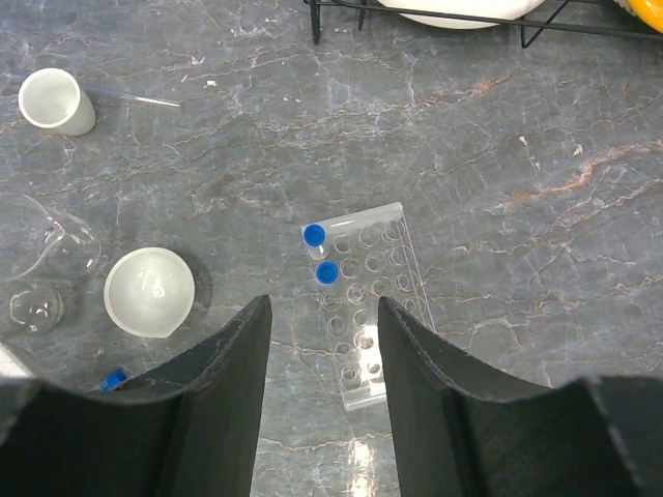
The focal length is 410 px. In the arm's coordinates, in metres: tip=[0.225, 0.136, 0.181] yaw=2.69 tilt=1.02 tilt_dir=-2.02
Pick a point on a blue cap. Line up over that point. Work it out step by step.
Blue cap: at (327, 269)
Where the gripper would land: (327, 309)
Offset right in the picture ≈ 0.001 m
Offset up in the picture ≈ 0.023 m
Picture right, in the arm's axes = (cos(yaw), sin(yaw)) = (cos(2.69), sin(2.69)) = (-0.900, 0.436)
Picture up, in the arm's axes = (-sin(yaw), cos(yaw)) = (-0.436, -0.900)
Move = offset right × picture right + offset up × picture up = 0.001 × (-0.900, 0.436) + 0.023 × (-0.436, -0.900) = (-0.011, -0.020) m
Goal = tip + move = (0.225, 0.136) + (-0.011, -0.020) = (0.214, 0.116) m
Length of the move = √((-0.011)² + (-0.020)²) = 0.023 m
Lined up before the move (within 0.02 m)? 0.023 ≥ 0.02, so no
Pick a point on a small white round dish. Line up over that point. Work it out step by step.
Small white round dish: at (148, 289)
Where the gripper would land: (327, 309)
Offset right in the picture ≈ -0.134 m
Offset up in the picture ≈ 0.016 m
Picture right, in the arm's axes = (cos(yaw), sin(yaw)) = (cos(2.69), sin(2.69)) = (-0.900, 0.436)
Picture up, in the arm's axes = (-sin(yaw), cos(yaw)) = (-0.436, -0.900)
Move = offset right × picture right + offset up × picture up = -0.134 × (-0.900, 0.436) + 0.016 × (-0.436, -0.900) = (0.114, -0.073) m
Goal = tip + move = (0.225, 0.136) + (0.114, -0.073) = (0.339, 0.063) m
Length of the move = √(0.114² + (-0.073)²) = 0.135 m
Lined up before the move (within 0.02 m)? 0.135 ≥ 0.02, so no
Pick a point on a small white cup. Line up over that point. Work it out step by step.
Small white cup: at (54, 103)
Where the gripper would land: (327, 309)
Offset right in the picture ≈ -0.208 m
Offset up in the picture ≈ 0.159 m
Picture right, in the arm's axes = (cos(yaw), sin(yaw)) = (cos(2.69), sin(2.69)) = (-0.900, 0.436)
Picture up, in the arm's axes = (-sin(yaw), cos(yaw)) = (-0.436, -0.900)
Move = offset right × picture right + offset up × picture up = -0.208 × (-0.900, 0.436) + 0.159 × (-0.436, -0.900) = (0.118, -0.234) m
Goal = tip + move = (0.225, 0.136) + (0.118, -0.234) = (0.343, -0.098) m
Length of the move = √(0.118² + (-0.234)²) = 0.262 m
Lined up before the move (within 0.02 m)? 0.262 ≥ 0.02, so no
